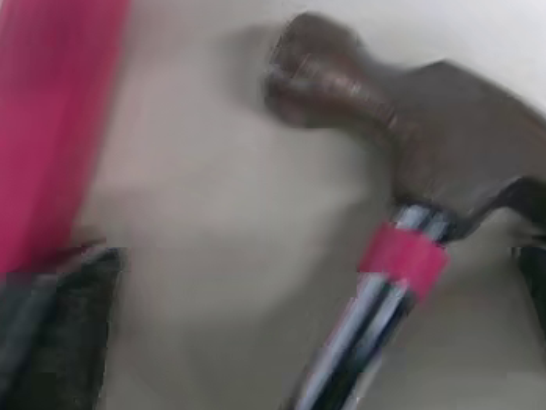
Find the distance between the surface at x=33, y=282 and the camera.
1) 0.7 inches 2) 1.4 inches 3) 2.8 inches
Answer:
3
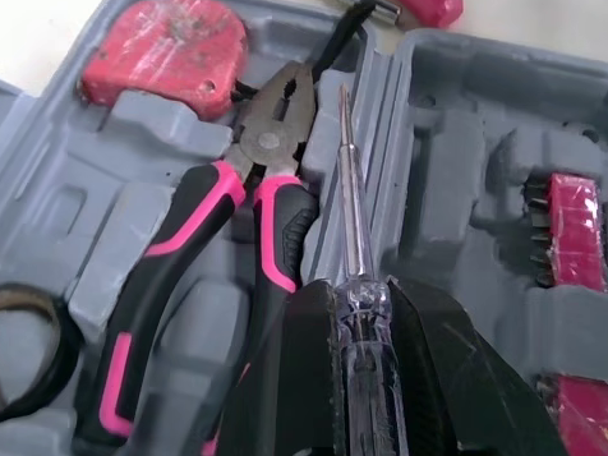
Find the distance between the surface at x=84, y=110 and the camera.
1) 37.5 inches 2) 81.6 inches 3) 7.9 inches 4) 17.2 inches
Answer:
3
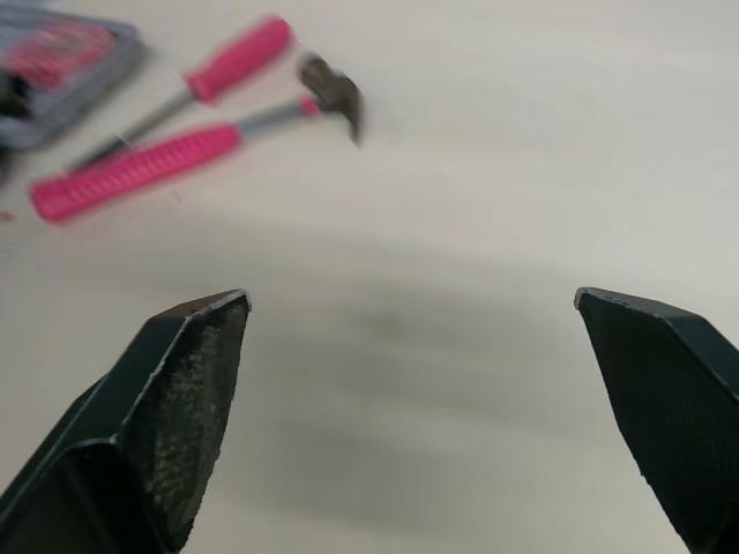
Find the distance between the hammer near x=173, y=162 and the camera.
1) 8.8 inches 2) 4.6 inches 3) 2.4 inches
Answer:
1
